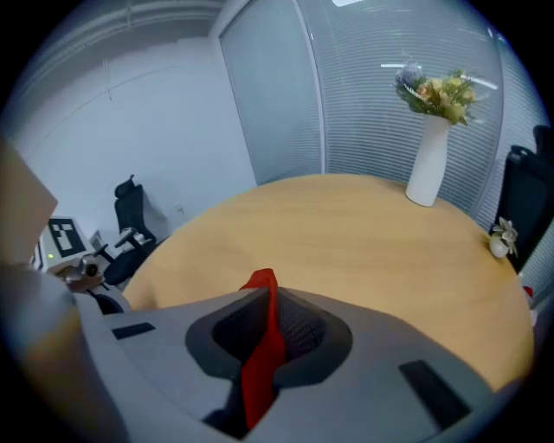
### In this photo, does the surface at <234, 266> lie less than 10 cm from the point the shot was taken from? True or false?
false

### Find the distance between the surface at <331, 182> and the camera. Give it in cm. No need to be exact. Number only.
41

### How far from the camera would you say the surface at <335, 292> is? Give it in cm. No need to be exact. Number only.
15

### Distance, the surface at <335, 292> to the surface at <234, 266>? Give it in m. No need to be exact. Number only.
0.16

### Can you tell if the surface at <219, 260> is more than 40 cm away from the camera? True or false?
false

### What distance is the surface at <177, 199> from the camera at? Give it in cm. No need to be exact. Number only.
134

